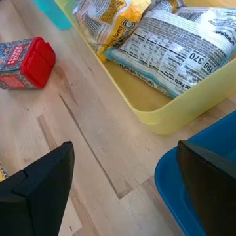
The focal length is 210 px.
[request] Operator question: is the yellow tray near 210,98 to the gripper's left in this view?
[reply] no
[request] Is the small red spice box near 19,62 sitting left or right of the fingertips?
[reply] left
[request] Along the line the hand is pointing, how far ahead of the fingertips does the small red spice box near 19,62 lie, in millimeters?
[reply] 198mm
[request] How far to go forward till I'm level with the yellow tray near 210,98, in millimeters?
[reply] 86mm
